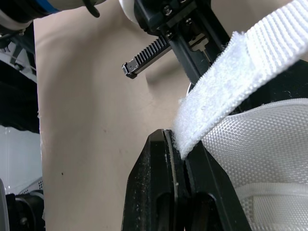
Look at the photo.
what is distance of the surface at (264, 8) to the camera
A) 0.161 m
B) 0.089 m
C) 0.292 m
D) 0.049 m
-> A)
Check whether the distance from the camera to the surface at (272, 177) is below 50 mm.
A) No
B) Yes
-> A)
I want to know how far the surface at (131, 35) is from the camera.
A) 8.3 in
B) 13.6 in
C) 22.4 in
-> A)
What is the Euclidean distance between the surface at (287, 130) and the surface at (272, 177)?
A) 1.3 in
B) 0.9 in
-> B)
